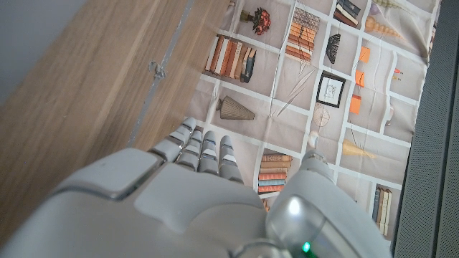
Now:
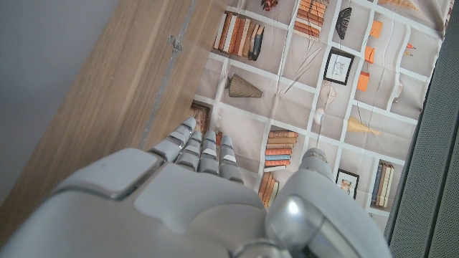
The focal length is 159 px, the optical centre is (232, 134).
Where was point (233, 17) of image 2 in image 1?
[225, 40]
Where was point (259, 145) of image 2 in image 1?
[252, 170]
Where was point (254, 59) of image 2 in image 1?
[247, 81]
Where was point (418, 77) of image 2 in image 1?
[408, 100]
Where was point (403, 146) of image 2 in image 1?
[399, 169]
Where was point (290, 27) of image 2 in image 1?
[282, 51]
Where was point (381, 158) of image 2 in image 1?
[378, 183]
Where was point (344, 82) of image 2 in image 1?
[337, 105]
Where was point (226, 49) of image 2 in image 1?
[217, 71]
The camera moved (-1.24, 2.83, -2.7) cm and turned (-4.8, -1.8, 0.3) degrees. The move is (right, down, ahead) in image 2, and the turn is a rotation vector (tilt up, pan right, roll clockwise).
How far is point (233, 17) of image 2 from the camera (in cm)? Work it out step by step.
In image 1: (225, 40)
Lens distortion: small, but non-square pixels can throw off triangulation
Depth ~ 55.9 cm
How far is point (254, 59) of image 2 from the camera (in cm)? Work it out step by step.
In image 1: (247, 81)
Lens distortion: small, but non-square pixels can throw off triangulation
Depth ~ 56.7 cm
